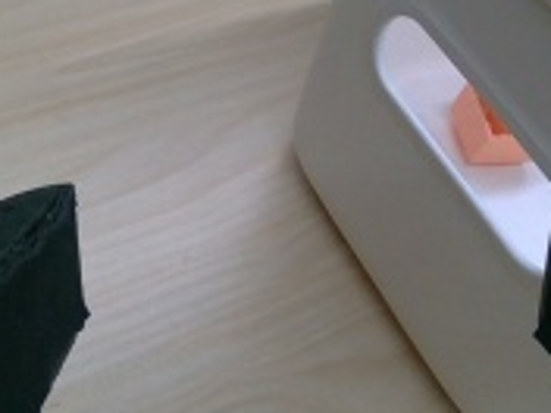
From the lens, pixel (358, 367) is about 25.1 centimeters away.
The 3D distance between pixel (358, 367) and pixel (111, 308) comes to 9.2 centimeters.
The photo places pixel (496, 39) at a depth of 16.4 centimeters.
